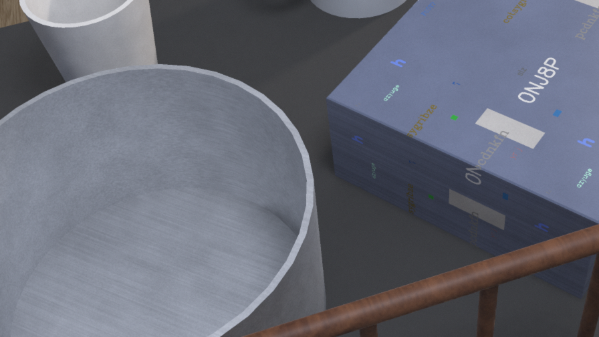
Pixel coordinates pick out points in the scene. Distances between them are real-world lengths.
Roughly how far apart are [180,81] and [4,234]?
118mm

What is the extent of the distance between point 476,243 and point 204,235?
0.144 m

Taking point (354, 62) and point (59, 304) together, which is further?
point (354, 62)

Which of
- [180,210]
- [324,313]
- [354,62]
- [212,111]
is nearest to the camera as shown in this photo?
[324,313]

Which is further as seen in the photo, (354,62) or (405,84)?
(354,62)

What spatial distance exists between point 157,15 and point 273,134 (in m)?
0.219

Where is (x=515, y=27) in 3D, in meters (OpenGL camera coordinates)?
(0.114, 0.075, -0.503)

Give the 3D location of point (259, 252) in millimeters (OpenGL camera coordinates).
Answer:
(-21, -44, -500)

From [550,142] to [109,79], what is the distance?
0.216 m

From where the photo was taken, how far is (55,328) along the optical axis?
48.3 centimetres

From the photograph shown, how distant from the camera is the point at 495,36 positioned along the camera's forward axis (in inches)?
19.68

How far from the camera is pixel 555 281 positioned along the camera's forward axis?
46.9 centimetres

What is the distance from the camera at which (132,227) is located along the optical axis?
520 mm

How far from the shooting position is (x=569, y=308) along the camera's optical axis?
46.5cm

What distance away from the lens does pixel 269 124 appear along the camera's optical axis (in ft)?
1.484

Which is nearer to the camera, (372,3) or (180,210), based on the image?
(180,210)

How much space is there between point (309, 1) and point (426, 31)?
0.143m

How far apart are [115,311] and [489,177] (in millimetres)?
200

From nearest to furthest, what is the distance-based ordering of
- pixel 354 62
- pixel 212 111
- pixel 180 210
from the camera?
pixel 212 111 → pixel 180 210 → pixel 354 62

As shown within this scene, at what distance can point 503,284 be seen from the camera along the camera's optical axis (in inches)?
18.79

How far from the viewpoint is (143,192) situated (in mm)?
534

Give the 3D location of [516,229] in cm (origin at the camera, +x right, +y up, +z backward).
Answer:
(10.5, -3.0, -46.0)

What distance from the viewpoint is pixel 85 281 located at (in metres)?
0.500
